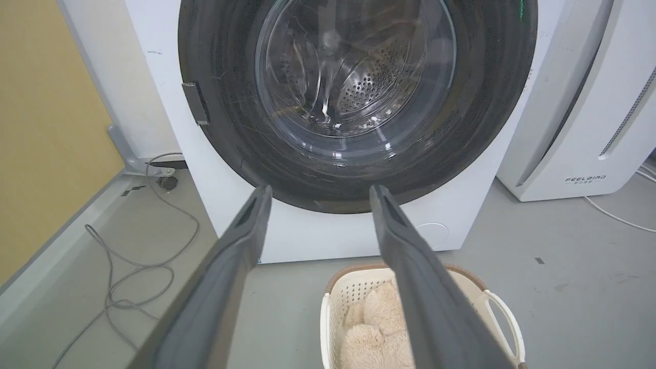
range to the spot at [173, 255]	73.2 centimetres
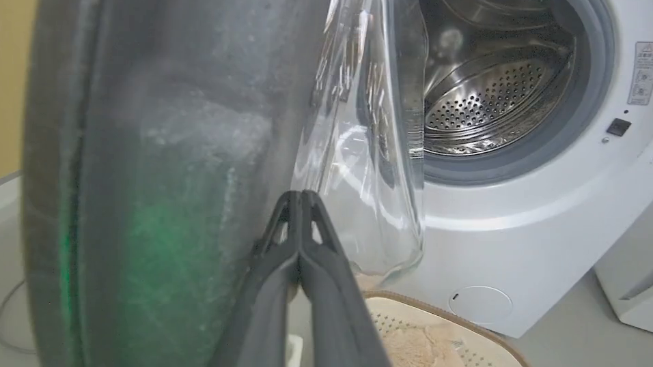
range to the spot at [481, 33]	77.5 centimetres
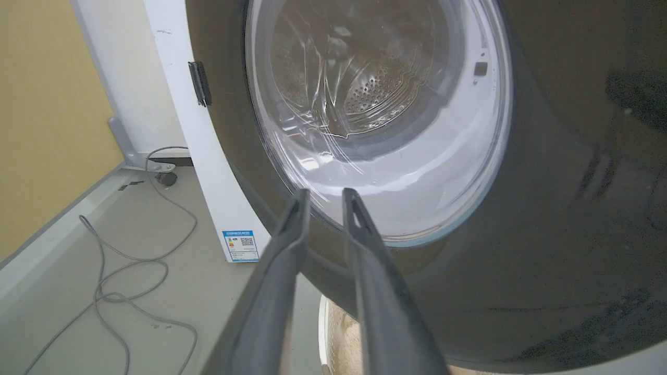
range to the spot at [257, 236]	59.4 centimetres
